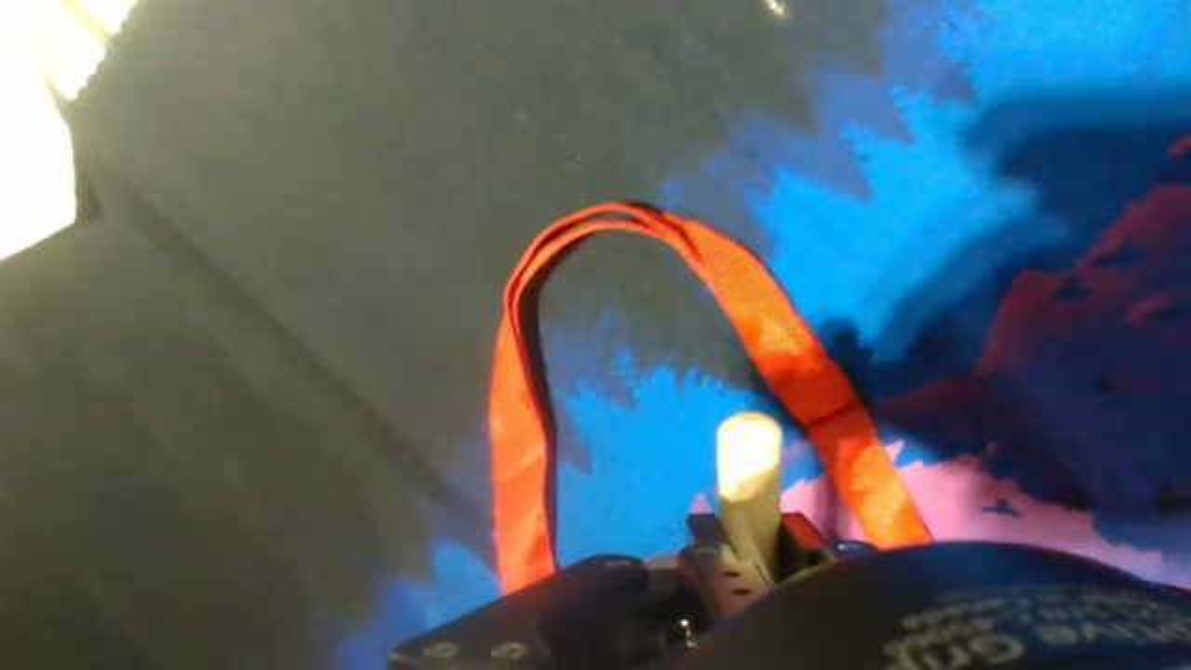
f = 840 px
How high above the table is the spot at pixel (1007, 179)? ~0.0 inches
